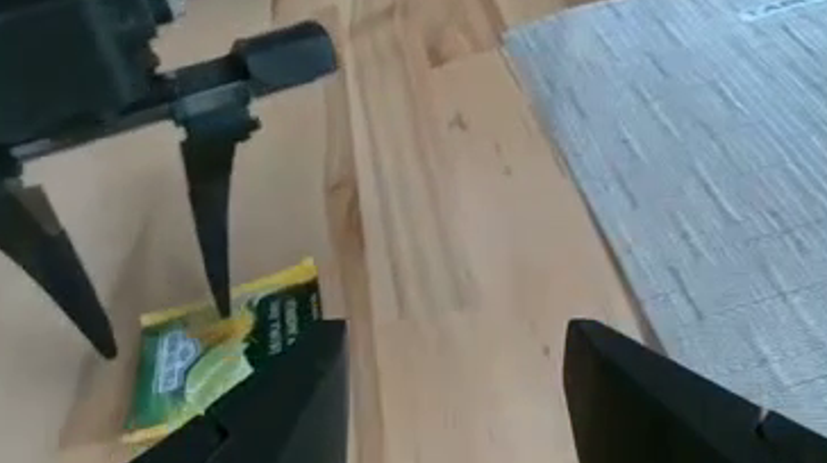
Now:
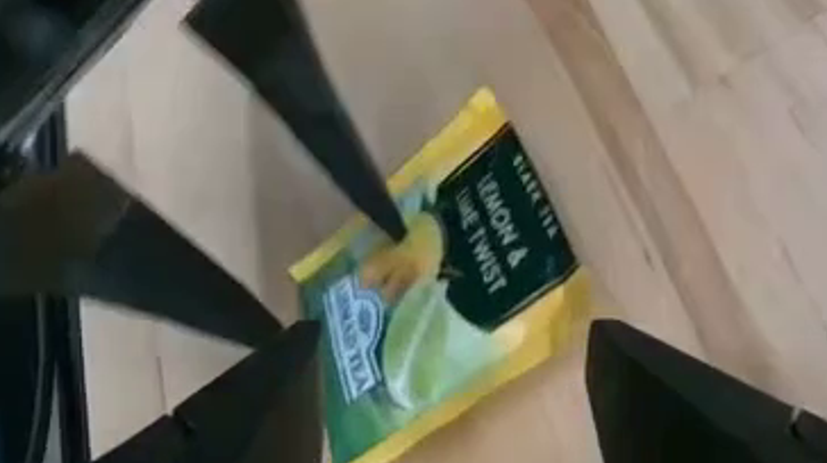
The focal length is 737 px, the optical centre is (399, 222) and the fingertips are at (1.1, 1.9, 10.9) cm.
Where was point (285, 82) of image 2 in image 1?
[210, 197]
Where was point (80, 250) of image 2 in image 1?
[33, 235]
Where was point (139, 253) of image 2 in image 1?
[59, 257]
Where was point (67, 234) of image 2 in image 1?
[28, 222]
